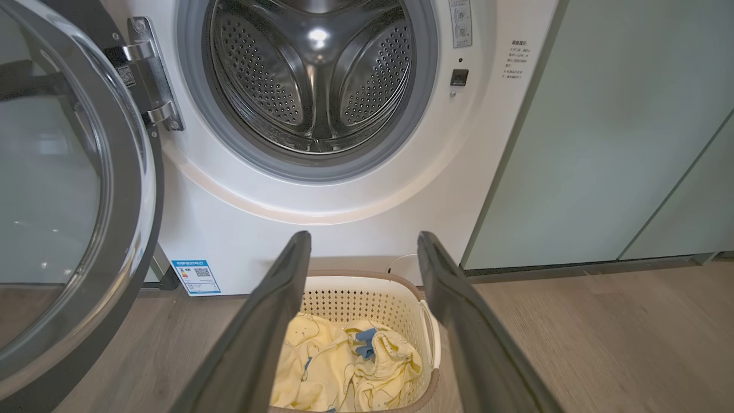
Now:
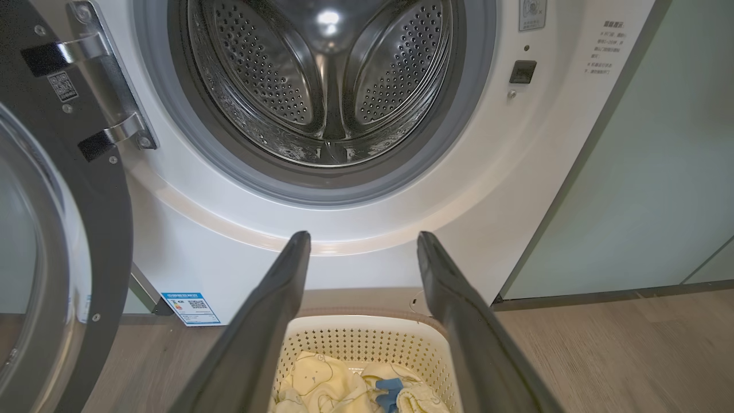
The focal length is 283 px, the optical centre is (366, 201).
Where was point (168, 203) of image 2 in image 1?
[188, 177]
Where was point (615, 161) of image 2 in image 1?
[537, 146]
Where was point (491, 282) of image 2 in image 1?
[452, 252]
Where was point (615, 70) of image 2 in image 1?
[525, 76]
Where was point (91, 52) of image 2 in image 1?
[144, 54]
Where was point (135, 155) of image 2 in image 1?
[165, 135]
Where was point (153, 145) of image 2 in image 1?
[181, 128]
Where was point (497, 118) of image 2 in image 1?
[444, 112]
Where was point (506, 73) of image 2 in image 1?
[447, 78]
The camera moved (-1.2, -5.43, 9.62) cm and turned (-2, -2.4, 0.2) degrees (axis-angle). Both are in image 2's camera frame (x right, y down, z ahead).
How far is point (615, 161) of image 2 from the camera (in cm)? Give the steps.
Match in image 1: (537, 146)
Lens distortion: too large to triangulate
Depth ~ 33.3 cm
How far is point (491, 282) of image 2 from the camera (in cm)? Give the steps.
Match in image 1: (452, 252)
Lens distortion: small
With the camera's turn undone = (452, 252) rotated by (2, 2.4, -0.2) degrees = (465, 242)
Shift in y = 242 - 282 = -40 px
Pixels from centre = 242 - 201 = 41 px
Depth = (focal length * move down - pixels from centre * move ahead) / shift = (283 * (-5.43) - 41 * 9.62) / (-40) = (-1536.69 - 394.42) / (-40) = -1931.11 / (-40) = 48.3 cm
